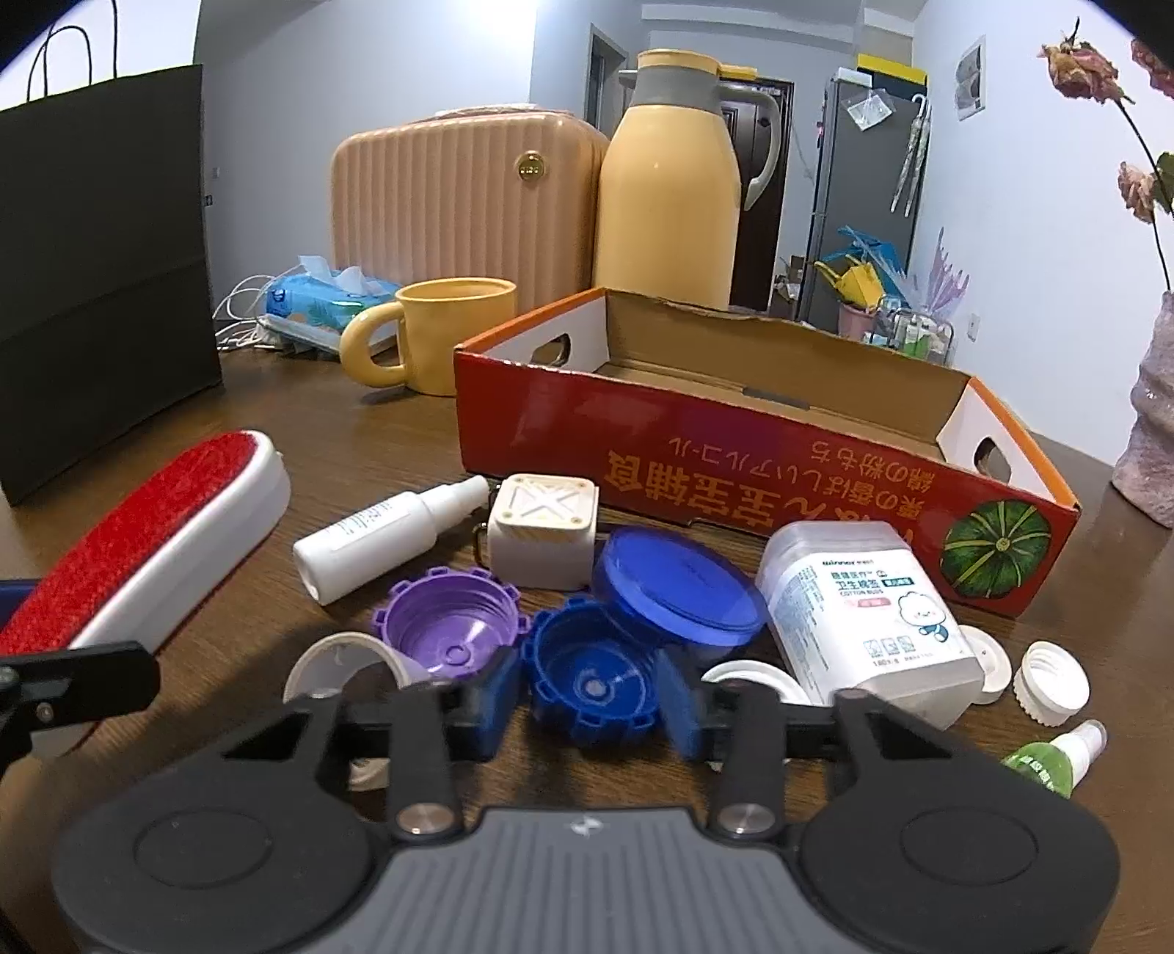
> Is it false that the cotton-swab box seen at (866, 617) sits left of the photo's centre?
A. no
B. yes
B. yes
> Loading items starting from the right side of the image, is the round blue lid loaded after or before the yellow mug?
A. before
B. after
A. before
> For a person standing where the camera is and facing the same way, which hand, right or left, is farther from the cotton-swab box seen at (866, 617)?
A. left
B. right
A. left
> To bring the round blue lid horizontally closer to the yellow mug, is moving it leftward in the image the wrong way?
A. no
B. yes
A. no
